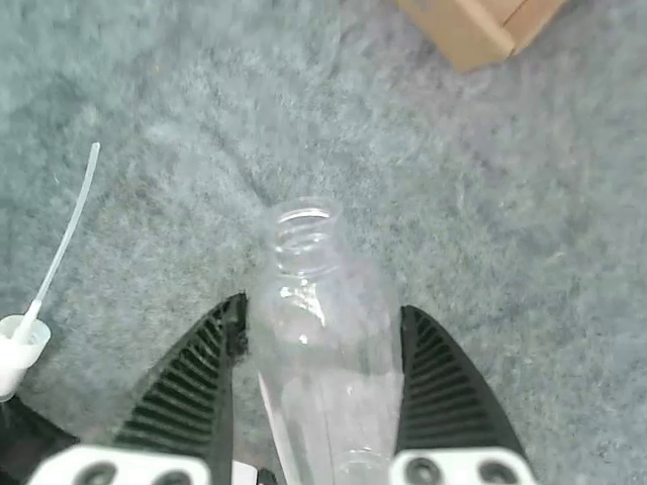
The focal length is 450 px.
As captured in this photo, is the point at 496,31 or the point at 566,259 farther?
the point at 566,259

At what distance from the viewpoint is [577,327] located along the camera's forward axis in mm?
266

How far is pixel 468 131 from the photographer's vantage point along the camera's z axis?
23.6cm

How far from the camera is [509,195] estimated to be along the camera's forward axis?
0.804 ft

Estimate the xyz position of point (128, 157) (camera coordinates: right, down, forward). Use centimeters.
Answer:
(-10.0, -4.2, 22.4)

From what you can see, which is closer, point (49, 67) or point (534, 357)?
point (49, 67)

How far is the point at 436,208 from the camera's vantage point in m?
0.24

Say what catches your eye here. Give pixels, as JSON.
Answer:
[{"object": "uncapped clear bottle", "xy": [306, 262]}]

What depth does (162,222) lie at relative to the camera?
0.23 metres

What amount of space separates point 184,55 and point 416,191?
0.432ft

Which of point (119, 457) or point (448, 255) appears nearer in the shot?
point (119, 457)

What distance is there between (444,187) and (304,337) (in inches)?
5.36

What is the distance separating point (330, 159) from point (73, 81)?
0.13 meters

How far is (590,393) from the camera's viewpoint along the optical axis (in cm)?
27.5

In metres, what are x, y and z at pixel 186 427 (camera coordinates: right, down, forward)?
(-0.028, 0.035, 0.087)

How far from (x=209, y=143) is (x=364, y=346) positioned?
13.8 cm

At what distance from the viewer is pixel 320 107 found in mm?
226

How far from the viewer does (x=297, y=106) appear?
225 millimetres
